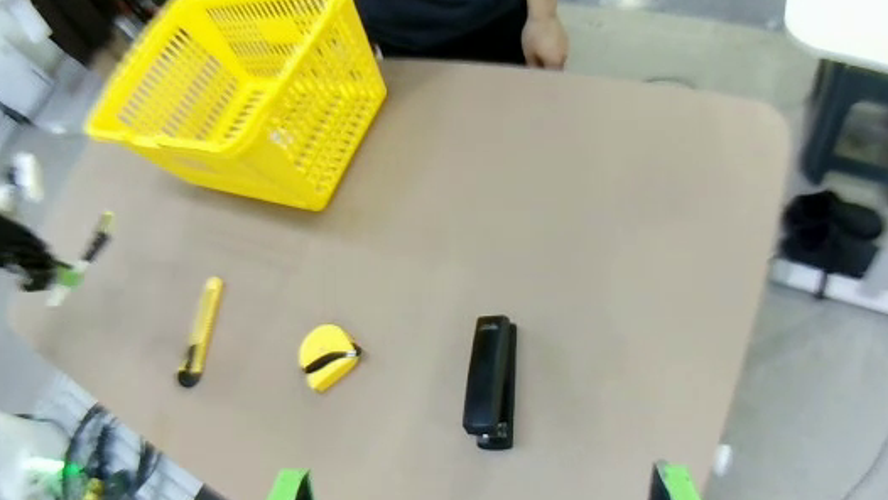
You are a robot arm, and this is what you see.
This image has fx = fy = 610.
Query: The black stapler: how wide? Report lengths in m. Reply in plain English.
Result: Width-wise, the black stapler comes in at 0.040 m.
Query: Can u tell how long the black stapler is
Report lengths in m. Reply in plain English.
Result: The real-world length of the black stapler comes to approximately 0.118 m.
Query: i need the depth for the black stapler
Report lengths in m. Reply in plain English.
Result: The distance between the lens and the black stapler is 0.522 m.
